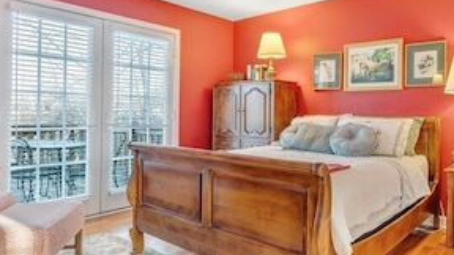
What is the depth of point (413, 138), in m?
3.479
